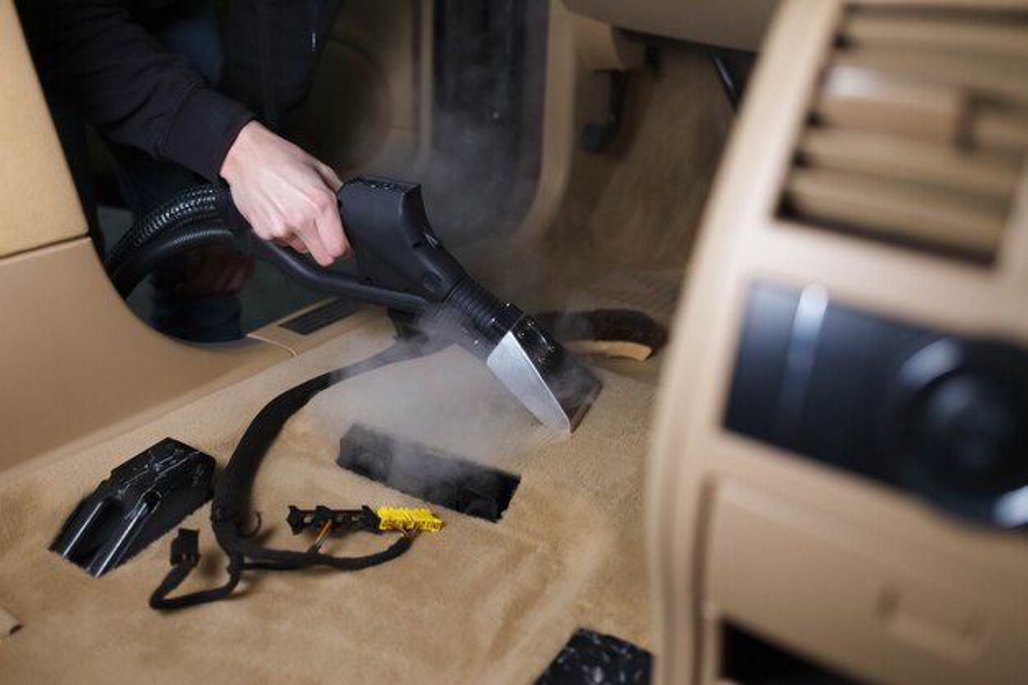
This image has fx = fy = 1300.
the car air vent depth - 25.6 in.
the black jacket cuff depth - 44.0 in.
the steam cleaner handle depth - 42.1 in.
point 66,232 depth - 41.4 in.
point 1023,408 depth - 24.5 in.
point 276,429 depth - 44.2 in.
